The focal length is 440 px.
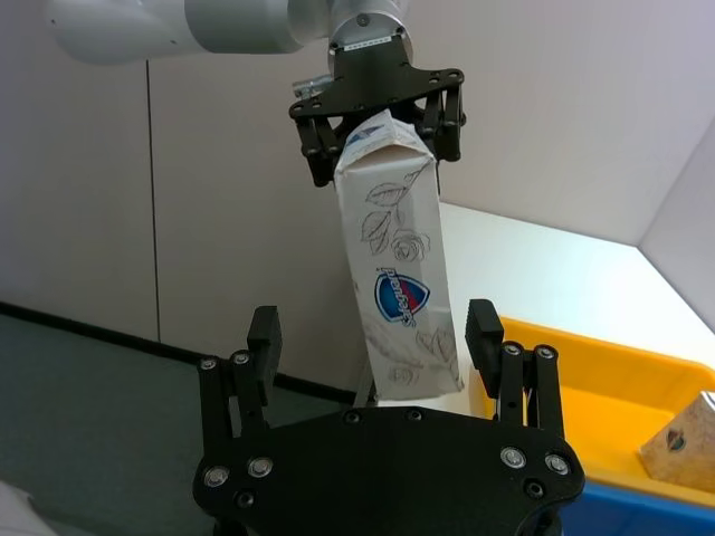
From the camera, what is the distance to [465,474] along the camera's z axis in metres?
0.103

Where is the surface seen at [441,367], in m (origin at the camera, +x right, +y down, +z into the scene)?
(0.034, 0.042, 0.183)

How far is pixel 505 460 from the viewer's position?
0.348 ft

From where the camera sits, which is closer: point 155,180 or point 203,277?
point 155,180

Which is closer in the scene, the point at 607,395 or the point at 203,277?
the point at 607,395

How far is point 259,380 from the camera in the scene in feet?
0.483

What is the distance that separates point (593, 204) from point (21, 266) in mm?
1434

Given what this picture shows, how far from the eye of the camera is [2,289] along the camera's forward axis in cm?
126.1

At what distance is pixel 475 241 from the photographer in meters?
0.814

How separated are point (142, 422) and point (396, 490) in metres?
1.193

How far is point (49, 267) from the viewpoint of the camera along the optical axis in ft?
3.857

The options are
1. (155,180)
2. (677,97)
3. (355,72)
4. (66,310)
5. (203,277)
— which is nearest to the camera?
(355,72)

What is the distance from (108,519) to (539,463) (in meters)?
1.084

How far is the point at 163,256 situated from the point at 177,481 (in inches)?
20.74

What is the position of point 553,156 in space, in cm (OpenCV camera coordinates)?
(36.8, -20.8, 82.9)

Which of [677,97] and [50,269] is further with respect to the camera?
[50,269]

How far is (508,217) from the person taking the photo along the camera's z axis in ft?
2.985

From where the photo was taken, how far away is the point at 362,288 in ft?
0.563

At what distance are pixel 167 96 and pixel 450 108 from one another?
822 millimetres

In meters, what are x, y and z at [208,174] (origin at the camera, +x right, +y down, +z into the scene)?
(-0.325, -0.197, 0.941)

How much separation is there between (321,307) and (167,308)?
0.436 meters

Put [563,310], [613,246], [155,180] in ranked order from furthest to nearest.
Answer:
[155,180]
[613,246]
[563,310]

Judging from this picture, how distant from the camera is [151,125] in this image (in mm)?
908
